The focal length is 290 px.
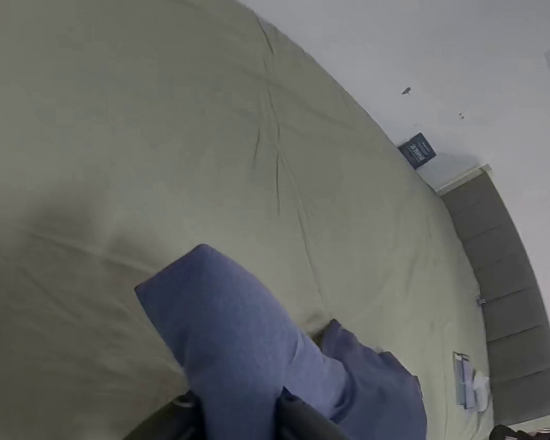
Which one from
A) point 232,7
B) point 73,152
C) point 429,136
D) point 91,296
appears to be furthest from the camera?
point 429,136

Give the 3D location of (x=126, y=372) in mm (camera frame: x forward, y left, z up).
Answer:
(164, 101, -104)

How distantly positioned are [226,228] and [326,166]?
0.977 ft

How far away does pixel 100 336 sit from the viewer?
0.539 ft

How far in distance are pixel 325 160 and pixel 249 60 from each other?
0.894ft

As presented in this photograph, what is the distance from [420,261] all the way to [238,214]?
54.4 cm

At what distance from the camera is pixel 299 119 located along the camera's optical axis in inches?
21.99

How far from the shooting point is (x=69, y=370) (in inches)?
5.45

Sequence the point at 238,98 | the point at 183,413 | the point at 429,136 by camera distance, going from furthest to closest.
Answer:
the point at 429,136 > the point at 238,98 > the point at 183,413

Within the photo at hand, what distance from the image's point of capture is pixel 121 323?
179mm

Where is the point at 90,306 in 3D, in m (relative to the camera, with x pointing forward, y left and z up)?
(0.170, 0.129, -0.058)

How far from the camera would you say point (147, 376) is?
172mm

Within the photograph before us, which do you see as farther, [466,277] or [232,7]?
[466,277]

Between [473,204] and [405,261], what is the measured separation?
0.950 metres

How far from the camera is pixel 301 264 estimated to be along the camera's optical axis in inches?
13.56

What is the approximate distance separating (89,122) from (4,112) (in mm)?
88

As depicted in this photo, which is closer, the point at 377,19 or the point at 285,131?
the point at 285,131

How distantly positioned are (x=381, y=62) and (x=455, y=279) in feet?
2.772

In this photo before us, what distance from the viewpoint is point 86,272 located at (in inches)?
7.07

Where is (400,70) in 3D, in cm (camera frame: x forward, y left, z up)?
(103.8, -51.7, 61.4)

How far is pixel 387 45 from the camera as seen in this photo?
96.7 centimetres

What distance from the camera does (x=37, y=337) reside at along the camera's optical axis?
0.135m

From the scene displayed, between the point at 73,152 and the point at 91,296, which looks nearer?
the point at 91,296
